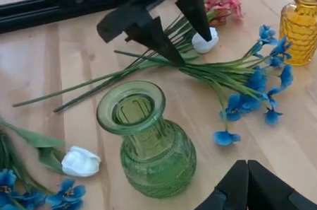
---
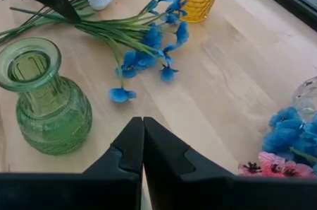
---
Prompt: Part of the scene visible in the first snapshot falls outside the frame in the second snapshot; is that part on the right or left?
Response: Left.

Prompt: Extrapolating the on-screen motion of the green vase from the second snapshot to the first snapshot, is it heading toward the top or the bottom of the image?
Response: The bottom.

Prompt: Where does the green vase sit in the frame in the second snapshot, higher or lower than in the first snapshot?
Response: Higher.

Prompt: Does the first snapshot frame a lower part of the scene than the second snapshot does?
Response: No.

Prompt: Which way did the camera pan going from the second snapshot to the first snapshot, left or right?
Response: Left.

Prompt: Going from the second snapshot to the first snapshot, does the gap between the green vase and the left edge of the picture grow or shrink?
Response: Grow.

